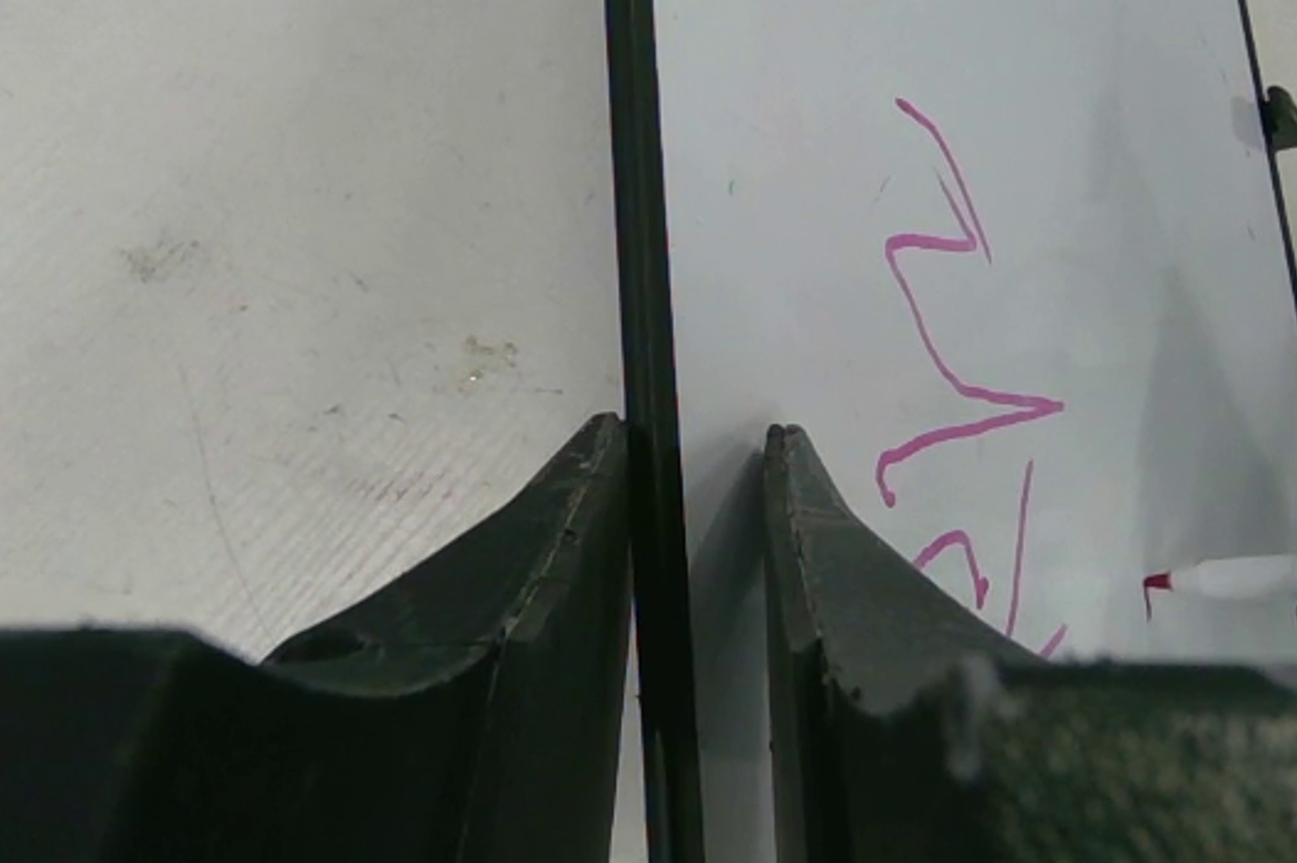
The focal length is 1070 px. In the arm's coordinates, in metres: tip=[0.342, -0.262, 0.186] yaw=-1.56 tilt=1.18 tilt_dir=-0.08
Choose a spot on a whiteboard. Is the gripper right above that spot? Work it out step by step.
Whiteboard: at (982, 262)
Where the gripper would land: (697, 445)
Error right in the image ≈ 0.060 m
Error up in the image ≈ 0.043 m
Image right, in the arm's axes = (cos(yaw), sin(yaw)) = (cos(-1.56), sin(-1.56)) = (0.011, -1.000)
Image up, in the arm's axes = (-sin(yaw), cos(yaw)) = (1.000, 0.011)
Move = error right * image right + error up * image up = 0.060 * (0.011, -1.000) + 0.043 * (1.000, 0.011) = (0.044, -0.060) m
Goal = tip + move = (0.342, -0.262) + (0.044, -0.060) = (0.386, -0.322) m
Distance to move = sqrt(0.044^2 + (-0.060)^2) = 0.074 m
Lined up (within 0.02 m)? 0.074 >= 0.02, so no
